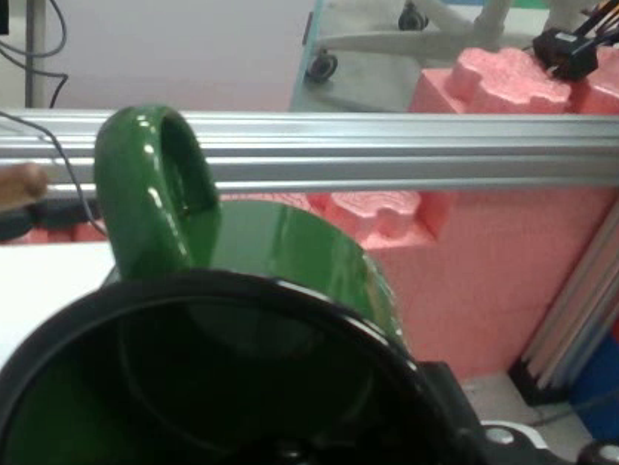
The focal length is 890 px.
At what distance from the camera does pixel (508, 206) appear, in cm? It's roughly 117.6 cm from the lens.
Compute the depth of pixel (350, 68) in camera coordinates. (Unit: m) About 2.260 m.
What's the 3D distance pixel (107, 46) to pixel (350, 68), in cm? Roughly 130.5 cm in a straight line.
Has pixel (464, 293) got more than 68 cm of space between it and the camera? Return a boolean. true
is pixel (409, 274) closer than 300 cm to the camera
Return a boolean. true
